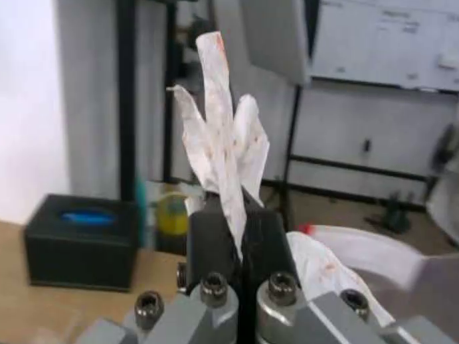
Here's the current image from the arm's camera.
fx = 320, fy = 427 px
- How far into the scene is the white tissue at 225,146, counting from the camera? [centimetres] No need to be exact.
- The camera is 13 centimetres from the white tissue at 225,146.
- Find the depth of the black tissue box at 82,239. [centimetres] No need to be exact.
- It's roughly 60 centimetres from the lens.
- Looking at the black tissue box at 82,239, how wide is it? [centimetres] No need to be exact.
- Around 21 centimetres, I'd say.
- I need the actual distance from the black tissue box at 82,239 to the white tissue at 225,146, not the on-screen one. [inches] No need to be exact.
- Roughly 21 inches.
